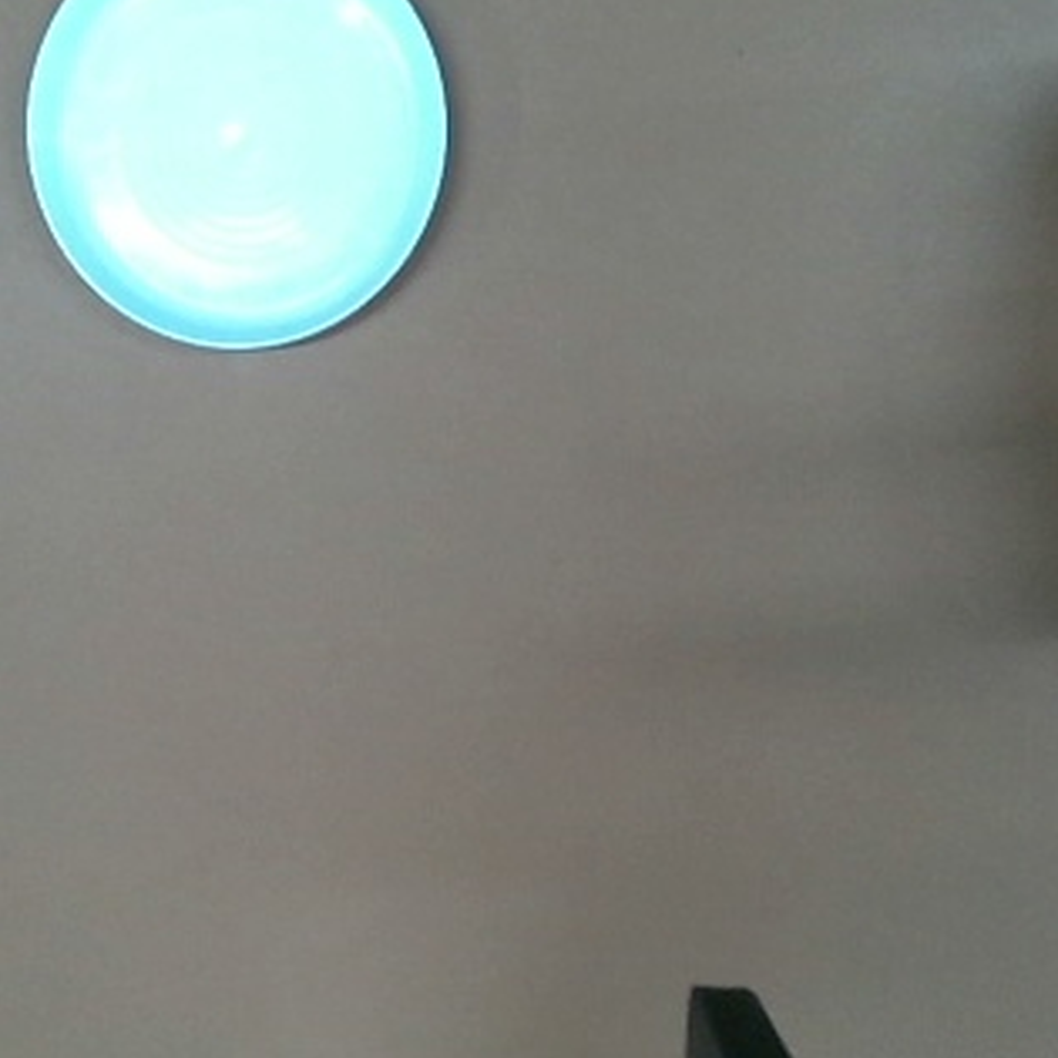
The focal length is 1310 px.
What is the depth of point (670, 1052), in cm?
65.5
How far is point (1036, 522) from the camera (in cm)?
59.1
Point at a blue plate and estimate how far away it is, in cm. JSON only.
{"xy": [233, 85], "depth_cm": 57.5}
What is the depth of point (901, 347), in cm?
58.1
